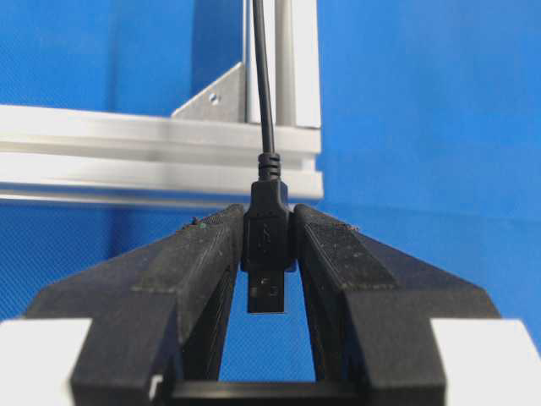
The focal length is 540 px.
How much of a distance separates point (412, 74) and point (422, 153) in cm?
4.4

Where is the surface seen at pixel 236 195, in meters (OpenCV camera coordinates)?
(-0.009, -0.002, 0.209)

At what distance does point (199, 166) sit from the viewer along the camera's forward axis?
207 mm

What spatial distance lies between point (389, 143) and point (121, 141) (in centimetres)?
12.6

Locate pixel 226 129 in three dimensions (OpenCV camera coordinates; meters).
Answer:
(-0.014, -0.028, 0.214)

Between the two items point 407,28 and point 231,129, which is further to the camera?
point 407,28

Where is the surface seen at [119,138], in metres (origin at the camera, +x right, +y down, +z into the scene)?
(-0.054, -0.023, 0.206)

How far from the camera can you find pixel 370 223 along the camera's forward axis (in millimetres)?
243

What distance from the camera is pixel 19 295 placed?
202 mm

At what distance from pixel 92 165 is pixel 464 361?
164 millimetres

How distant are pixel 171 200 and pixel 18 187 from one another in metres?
0.06

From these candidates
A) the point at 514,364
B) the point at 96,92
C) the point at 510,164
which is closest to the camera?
the point at 514,364

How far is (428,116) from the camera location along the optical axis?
0.27 meters

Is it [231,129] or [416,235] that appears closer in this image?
[231,129]

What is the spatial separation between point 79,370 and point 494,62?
0.935ft

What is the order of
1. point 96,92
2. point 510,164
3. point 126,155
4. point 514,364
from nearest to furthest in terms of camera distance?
1. point 514,364
2. point 126,155
3. point 96,92
4. point 510,164

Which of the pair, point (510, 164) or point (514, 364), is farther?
point (510, 164)

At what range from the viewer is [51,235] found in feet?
0.69

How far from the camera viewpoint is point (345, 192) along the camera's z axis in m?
0.24

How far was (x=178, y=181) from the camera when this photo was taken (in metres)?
0.20

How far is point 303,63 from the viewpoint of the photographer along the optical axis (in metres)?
0.23

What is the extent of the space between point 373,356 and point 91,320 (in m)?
0.04

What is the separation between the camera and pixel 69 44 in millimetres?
239
